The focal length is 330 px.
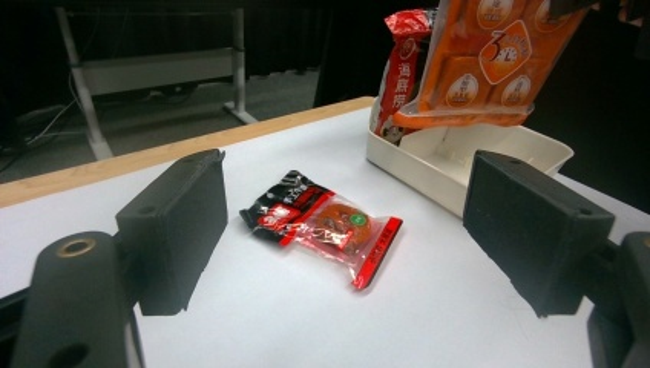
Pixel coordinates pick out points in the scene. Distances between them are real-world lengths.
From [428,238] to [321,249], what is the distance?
5.17 inches

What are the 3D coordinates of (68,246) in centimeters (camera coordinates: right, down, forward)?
(-4.9, 1.2, 6.3)

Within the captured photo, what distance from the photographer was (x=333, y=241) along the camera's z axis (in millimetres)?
335

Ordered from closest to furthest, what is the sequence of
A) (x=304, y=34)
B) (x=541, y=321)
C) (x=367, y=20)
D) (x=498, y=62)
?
1. (x=541, y=321)
2. (x=498, y=62)
3. (x=367, y=20)
4. (x=304, y=34)

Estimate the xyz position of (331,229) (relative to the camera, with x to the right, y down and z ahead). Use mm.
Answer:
(9, 47, 343)

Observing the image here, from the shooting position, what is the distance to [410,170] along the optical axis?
1.443 ft

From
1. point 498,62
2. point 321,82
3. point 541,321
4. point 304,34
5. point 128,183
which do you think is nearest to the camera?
point 541,321

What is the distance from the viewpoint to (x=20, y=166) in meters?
1.391

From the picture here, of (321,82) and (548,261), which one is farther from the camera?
(321,82)

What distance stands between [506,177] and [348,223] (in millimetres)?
270

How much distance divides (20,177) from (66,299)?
1.758 metres

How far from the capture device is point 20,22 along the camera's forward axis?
1438 millimetres

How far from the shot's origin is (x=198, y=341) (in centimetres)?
25.1

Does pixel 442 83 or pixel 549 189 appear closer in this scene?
pixel 549 189

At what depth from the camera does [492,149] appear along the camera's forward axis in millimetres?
485

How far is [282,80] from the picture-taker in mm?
2596

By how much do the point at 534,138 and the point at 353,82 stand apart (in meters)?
1.236

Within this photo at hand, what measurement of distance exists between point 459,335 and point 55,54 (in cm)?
205.6

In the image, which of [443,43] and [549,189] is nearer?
[549,189]

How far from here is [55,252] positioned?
0.062 metres

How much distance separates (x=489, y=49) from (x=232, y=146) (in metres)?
0.347

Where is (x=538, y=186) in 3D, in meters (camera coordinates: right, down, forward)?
(0.053, 0.001, 0.080)

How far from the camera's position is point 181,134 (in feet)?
5.764
